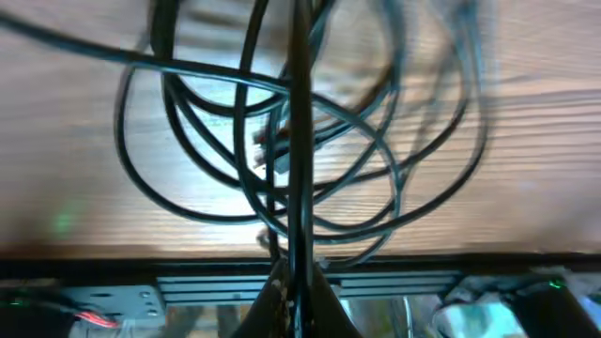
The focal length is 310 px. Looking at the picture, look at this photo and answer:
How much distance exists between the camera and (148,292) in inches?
11.32

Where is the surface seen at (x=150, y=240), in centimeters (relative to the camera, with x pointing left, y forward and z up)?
(13.4, 27.0, -6.3)

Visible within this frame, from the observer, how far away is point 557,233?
32.4 cm

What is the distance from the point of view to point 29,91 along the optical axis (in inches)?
6.65

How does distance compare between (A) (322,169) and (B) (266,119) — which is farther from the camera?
(A) (322,169)

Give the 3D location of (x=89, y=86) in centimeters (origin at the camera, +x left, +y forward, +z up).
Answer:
(11.9, 17.0, 4.7)

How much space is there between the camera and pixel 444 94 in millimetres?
193

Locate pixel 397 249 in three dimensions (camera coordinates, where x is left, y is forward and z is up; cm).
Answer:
(-10.0, 31.6, -8.3)

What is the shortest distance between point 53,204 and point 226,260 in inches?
5.84

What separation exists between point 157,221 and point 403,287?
262 millimetres

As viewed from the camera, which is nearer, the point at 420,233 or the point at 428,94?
the point at 428,94

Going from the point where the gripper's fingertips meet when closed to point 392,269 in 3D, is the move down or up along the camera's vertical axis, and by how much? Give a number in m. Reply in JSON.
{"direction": "down", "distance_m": 0.070}

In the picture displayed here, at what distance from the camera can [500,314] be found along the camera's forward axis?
0.352 metres

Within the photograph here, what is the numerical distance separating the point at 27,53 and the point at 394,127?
21.3 centimetres

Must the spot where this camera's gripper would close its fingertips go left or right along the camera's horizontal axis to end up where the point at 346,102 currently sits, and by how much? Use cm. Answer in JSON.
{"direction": "right", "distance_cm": 2.9}

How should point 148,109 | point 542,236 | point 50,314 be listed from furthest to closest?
point 542,236 → point 50,314 → point 148,109

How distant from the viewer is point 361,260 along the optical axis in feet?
1.004

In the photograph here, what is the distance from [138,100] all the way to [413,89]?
166 millimetres

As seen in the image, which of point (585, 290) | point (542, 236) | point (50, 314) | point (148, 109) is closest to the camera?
point (148, 109)

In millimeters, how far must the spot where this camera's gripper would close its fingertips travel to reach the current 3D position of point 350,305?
291

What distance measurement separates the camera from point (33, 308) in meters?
0.241

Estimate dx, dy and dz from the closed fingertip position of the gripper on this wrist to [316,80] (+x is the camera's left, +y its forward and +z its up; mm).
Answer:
(-10, 85, 86)

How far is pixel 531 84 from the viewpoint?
0.194 m

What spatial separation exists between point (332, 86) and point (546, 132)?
0.168m

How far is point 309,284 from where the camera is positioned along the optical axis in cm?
7.5

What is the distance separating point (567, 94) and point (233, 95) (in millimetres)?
219

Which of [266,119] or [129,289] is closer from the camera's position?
[266,119]
